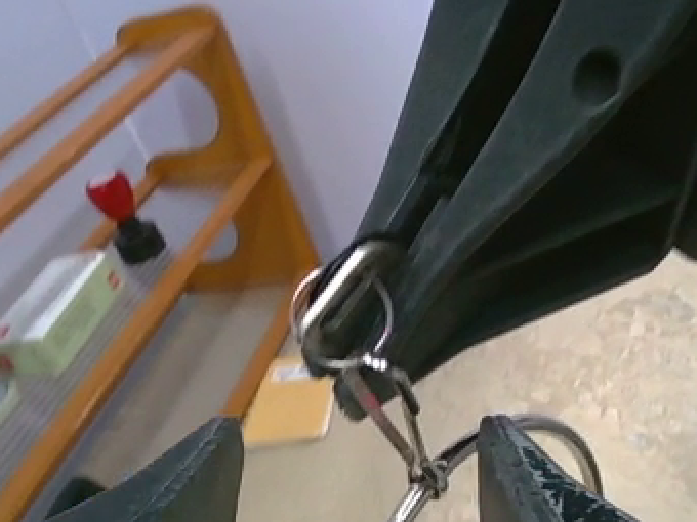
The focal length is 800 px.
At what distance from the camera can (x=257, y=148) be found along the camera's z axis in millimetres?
786

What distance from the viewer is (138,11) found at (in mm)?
825

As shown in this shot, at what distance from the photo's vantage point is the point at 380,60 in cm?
77.3

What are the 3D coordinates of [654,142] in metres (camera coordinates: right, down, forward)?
(0.059, -0.023, 0.150)

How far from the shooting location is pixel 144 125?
895 millimetres

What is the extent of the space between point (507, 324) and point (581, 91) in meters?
0.061

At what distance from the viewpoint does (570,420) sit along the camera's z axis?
23.39 inches

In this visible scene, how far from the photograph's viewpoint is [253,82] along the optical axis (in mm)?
836

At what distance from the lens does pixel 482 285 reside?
0.160 metres

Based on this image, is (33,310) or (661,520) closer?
(661,520)

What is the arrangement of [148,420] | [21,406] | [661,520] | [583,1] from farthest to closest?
[148,420], [21,406], [661,520], [583,1]

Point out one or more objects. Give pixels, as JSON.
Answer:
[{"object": "small link ring", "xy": [343, 303]}]

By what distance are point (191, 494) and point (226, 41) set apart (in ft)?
2.181

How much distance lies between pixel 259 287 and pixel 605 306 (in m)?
0.387

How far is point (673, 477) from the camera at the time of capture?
522mm

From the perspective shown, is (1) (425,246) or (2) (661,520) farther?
(2) (661,520)

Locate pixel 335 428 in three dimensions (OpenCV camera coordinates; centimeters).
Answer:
(-1.1, 14.3, 67.3)

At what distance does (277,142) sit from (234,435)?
75.1cm
